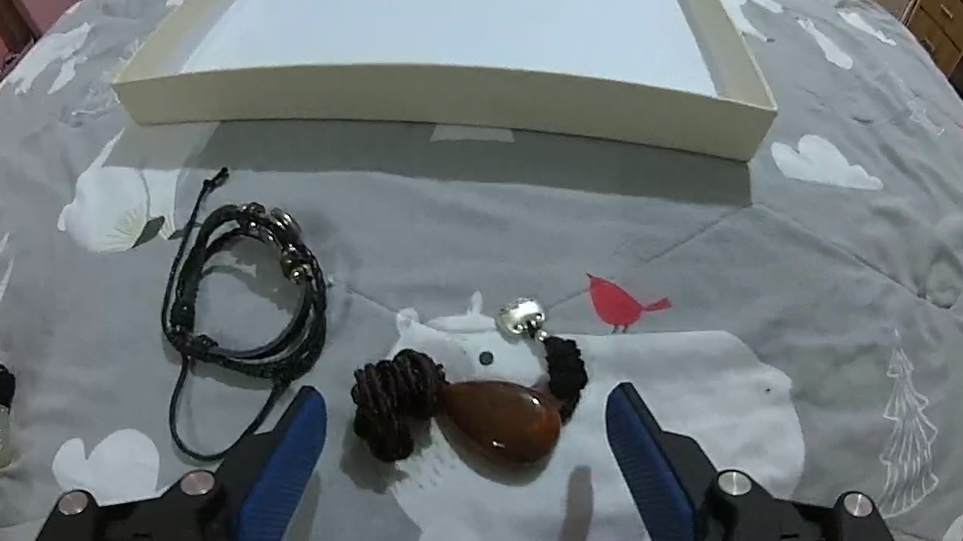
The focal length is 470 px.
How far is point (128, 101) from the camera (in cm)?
19.7
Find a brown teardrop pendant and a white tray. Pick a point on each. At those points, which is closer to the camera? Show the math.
Brown teardrop pendant: at (510, 421), depth ~ 12.9 cm
White tray: at (443, 12), depth ~ 25.1 cm
Compare the depths: 12.9 < 25.1
Closer: brown teardrop pendant
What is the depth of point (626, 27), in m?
0.242
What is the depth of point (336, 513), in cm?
12.4
